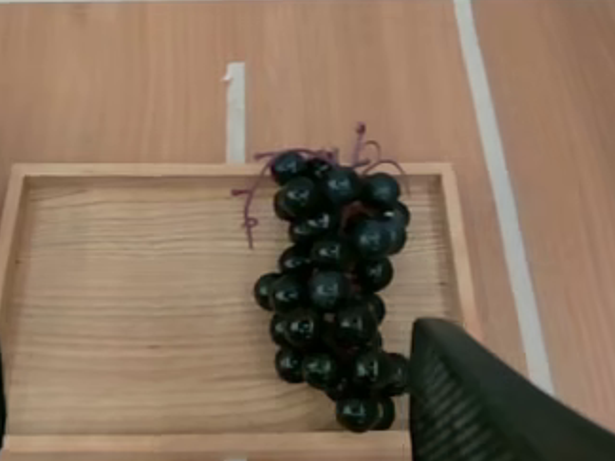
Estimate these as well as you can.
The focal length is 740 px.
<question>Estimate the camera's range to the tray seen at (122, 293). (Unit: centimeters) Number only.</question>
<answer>41.2</answer>
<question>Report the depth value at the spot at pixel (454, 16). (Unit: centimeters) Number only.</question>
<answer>51.4</answer>
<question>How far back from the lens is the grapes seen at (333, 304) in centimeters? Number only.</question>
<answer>36.7</answer>
